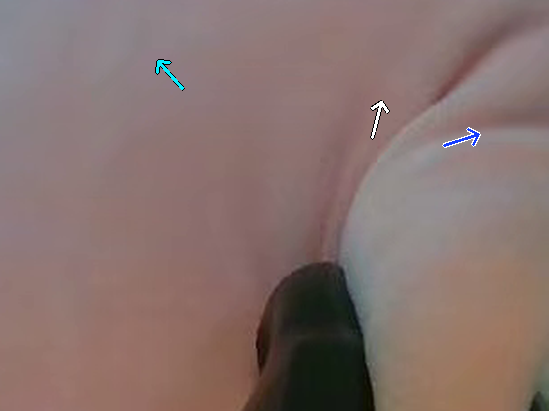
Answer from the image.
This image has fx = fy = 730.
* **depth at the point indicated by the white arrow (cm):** 11.3
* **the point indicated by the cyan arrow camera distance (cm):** 12.0
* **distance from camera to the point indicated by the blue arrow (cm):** 10.0
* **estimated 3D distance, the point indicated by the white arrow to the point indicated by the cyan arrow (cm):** 3.7
